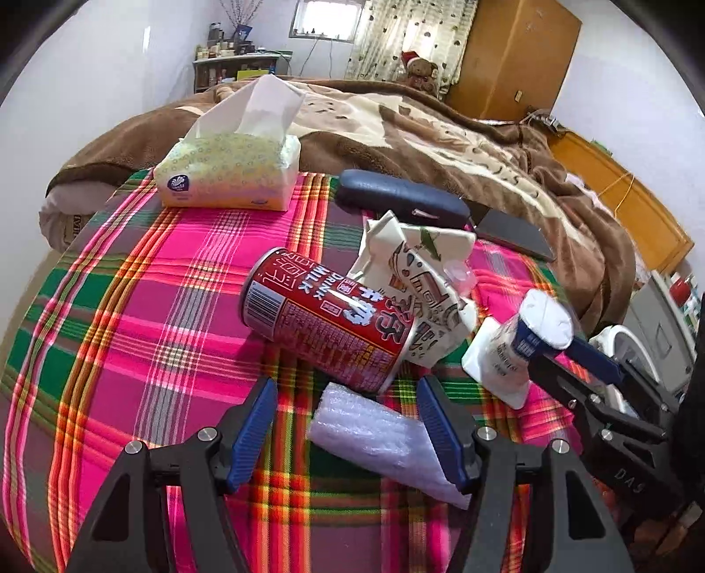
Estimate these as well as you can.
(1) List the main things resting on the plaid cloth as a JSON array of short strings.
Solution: ["pack of tissues", "red drink can", "crumpled printed wrapper", "pale lilac foam wrap", "dark elongated case", "flat dark phone-like object", "white bottle with a blue label"]
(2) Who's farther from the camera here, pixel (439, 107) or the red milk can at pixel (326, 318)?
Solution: Pixel (439, 107).
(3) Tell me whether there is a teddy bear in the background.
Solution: Yes, a brown teddy bear sits near the curtain at the back.
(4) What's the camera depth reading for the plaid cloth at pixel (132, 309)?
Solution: 14.6cm.
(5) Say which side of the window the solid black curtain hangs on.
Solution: The curtain isn't solid black; it is a pale patterned one, hanging to the right of the window.
